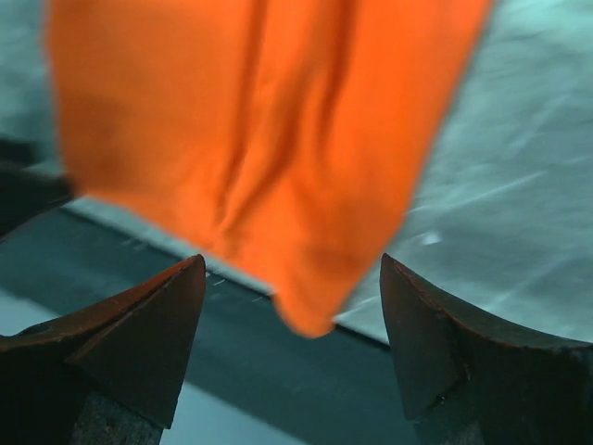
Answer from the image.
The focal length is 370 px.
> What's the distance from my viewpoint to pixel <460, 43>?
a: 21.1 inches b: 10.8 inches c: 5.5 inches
c: 5.5 inches
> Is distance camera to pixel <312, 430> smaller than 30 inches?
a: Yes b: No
a: Yes
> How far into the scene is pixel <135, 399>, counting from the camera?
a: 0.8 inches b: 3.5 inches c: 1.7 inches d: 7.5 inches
b: 3.5 inches
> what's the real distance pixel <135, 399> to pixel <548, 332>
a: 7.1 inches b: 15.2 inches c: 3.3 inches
a: 7.1 inches
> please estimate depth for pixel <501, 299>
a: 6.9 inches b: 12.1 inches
a: 6.9 inches
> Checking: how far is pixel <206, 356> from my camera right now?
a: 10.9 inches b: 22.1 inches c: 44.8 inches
a: 10.9 inches
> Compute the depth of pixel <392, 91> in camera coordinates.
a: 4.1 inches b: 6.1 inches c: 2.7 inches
b: 6.1 inches
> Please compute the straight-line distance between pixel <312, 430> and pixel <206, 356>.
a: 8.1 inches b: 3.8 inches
b: 3.8 inches
